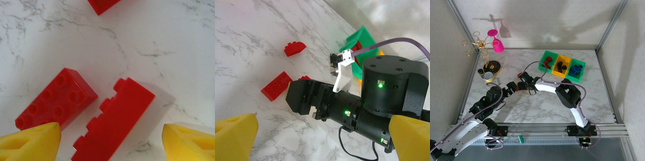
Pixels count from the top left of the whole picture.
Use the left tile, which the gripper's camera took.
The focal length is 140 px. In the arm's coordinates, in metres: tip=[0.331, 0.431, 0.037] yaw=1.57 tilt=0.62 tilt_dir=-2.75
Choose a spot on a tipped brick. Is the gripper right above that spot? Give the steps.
Tipped brick: at (114, 122)
Going straight down, the gripper lands at: (111, 130)
Offset right in the image ≈ 0.005 m
Offset up in the image ≈ 0.008 m
Image right, in the arm's axes = (cos(yaw), sin(yaw)) = (cos(1.57), sin(1.57)) = (0.001, 1.000)
Image up, in the arm's axes = (-sin(yaw), cos(yaw)) = (-1.000, 0.001)
Move = offset right × image right + offset up × image up = 0.005 × (0.001, 1.000) + 0.008 × (-1.000, 0.001) = (-0.008, 0.005) m
New position = tip + move = (0.331, 0.431) + (-0.008, 0.005) = (0.323, 0.436) m
Length of the move = √((-0.008)² + 0.005²) = 0.009 m
Lined up (within 0.02 m)? 0.009 < 0.02, so yes
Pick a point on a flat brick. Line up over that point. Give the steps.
Flat brick: at (55, 100)
Going straight down, the gripper lands at: (111, 130)
Offset right in the image ≈ -0.043 m
Offset up in the image ≈ 0.020 m
Image right, in the arm's axes = (cos(yaw), sin(yaw)) = (cos(1.57), sin(1.57)) = (0.001, 1.000)
Image up, in the arm's axes = (-sin(yaw), cos(yaw)) = (-1.000, 0.001)
Move = offset right × image right + offset up × image up = -0.043 × (0.001, 1.000) + 0.020 × (-1.000, 0.001) = (-0.020, -0.043) m
New position = tip + move = (0.331, 0.431) + (-0.020, -0.043) = (0.311, 0.388) m
Length of the move = √((-0.020)² + (-0.043)²) = 0.047 m
Lined up already (within 0.02 m)? 0.047 ≥ 0.02, so no
